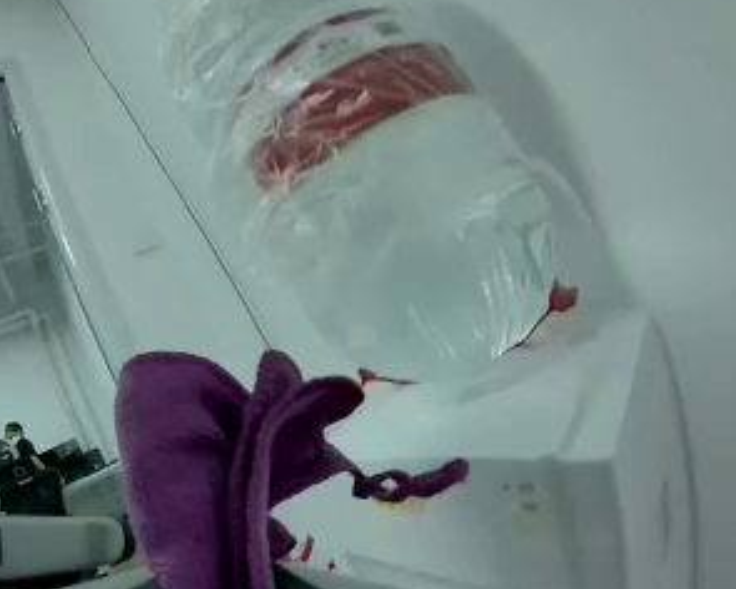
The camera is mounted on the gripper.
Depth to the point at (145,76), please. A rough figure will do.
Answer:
Approximately 0.78 m.
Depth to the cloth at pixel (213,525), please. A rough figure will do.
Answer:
Approximately 0.07 m.
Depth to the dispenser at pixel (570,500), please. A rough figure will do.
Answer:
Approximately 0.18 m.
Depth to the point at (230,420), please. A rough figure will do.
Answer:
Approximately 0.09 m.
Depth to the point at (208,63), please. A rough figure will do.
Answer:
Approximately 0.29 m.
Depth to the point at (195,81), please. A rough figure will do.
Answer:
Approximately 0.31 m.
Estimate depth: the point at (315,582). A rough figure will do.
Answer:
Its depth is about 0.08 m.
